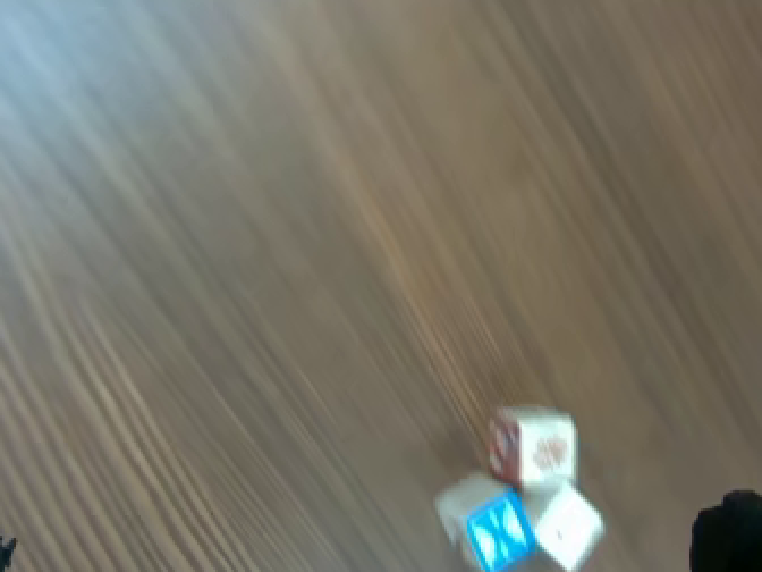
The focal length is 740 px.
**Question:** With 410 millimeters more along my pointing direction, would I still be short of the blue-faced cube at (x=481, y=509)?
**Answer:** No.

**Question:** How much does the wrist need to advance for the fingertips to be even with the horse cube at (x=531, y=430)? Answer in mm.
**Answer:** For the fingertips to be even with the horse cube at (x=531, y=430), the arm must advance 208 millimeters.

**Question:** Tell me the sideways offset of the blue-faced cube at (x=481, y=509) relative to the end effector. Answer in mm.
**Answer:** The left/right displacement of the blue-faced cube at (x=481, y=509) relative to the tool tip is 57 millimeters right.

**Question:** From the jaws, how far left or right is the horse cube at (x=531, y=430)? Answer in mm.
**Answer:** To be in line with the horse cube at (x=531, y=430), the fingertips should slide 82 millimeters right.

